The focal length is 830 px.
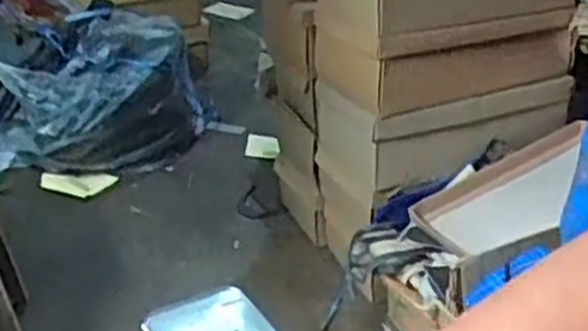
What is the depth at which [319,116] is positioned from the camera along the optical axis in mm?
1174

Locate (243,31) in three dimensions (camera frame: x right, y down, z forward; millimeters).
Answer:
(-131, -343, 2149)

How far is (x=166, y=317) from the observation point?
2.692ft

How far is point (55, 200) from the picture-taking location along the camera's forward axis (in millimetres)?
1422

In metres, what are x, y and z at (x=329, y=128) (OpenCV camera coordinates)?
(0.049, -0.051, 1.156)

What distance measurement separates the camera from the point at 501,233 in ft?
3.620

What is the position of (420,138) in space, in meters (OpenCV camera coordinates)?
(0.166, -0.035, 1.087)

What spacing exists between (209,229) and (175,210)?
3.03 inches

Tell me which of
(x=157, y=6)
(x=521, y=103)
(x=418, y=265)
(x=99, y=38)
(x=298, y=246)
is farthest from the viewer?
(x=157, y=6)

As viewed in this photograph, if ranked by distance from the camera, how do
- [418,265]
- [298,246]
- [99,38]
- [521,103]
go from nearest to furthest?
[418,265]
[521,103]
[298,246]
[99,38]

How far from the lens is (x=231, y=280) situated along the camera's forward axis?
1.261 m

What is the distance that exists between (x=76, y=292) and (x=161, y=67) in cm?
52.0

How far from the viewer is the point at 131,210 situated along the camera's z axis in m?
1.392

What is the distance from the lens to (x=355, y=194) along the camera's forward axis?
1139mm

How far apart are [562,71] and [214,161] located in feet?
2.287

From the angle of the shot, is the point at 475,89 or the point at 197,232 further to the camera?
the point at 197,232

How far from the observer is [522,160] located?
44.64 inches

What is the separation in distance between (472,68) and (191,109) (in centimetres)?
67.9

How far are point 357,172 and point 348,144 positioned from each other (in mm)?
39

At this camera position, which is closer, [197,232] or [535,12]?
[535,12]

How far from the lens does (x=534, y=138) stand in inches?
45.28

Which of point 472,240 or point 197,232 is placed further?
point 197,232

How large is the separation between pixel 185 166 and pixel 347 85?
544 mm
